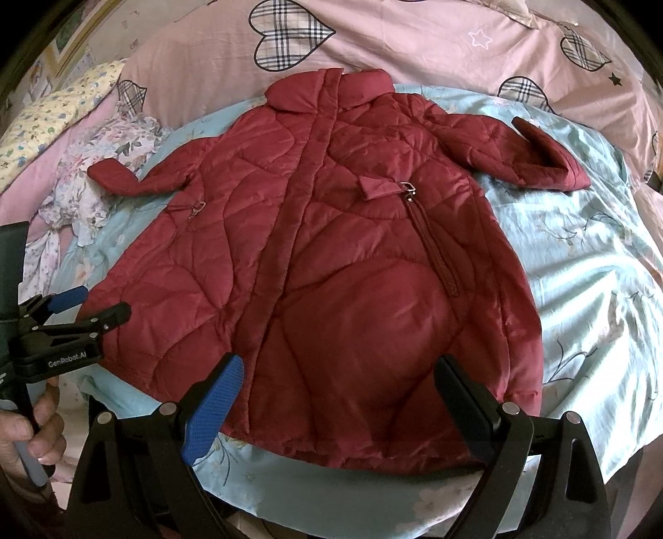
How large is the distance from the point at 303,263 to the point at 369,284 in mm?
79

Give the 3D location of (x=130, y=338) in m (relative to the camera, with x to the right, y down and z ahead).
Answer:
(-0.226, 0.060, 0.208)

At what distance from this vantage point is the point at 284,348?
7.89 inches

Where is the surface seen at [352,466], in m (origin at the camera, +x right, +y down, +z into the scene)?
(0.011, 0.128, 0.146)

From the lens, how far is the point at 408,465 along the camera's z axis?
13.5cm

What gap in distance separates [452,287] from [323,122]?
39.3cm

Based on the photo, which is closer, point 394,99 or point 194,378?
point 194,378

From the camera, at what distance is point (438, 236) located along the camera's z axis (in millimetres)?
238

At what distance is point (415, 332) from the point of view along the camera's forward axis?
0.166 m

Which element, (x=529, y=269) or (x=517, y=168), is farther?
(x=517, y=168)

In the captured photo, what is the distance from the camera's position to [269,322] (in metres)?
0.224

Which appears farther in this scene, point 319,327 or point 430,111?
point 430,111

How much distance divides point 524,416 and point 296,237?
0.257 meters

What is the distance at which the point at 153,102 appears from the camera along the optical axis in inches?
18.44

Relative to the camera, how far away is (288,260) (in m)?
0.260

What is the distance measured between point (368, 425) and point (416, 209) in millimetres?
222

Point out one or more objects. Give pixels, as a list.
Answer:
- pale blue flowered sheet (580, 270)
- pink cover (413, 46)

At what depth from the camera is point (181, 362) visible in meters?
0.207
